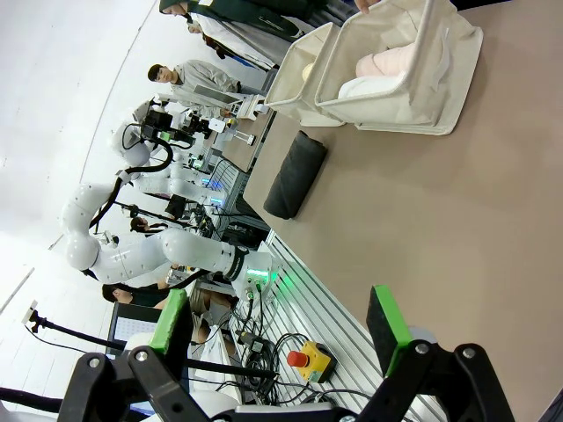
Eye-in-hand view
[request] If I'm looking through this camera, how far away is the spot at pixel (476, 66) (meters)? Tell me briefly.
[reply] The depth of the spot at pixel (476, 66) is 0.40 m.
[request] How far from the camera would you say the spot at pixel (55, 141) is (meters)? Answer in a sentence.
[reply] The picture puts the spot at pixel (55, 141) at a depth of 3.50 m.
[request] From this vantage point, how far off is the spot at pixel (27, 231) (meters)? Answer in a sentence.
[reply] The spot at pixel (27, 231) lies at roughly 3.43 m from the camera.
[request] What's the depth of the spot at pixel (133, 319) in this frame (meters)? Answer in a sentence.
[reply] Along the camera's viewing axis, the spot at pixel (133, 319) is 1.24 m out.
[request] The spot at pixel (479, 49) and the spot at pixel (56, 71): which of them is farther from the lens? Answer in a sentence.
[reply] Depth comparison of the spot at pixel (479, 49) and the spot at pixel (56, 71): the farther is the spot at pixel (56, 71).
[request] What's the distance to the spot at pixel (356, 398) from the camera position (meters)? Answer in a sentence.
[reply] The spot at pixel (356, 398) lies at roughly 0.59 m from the camera.
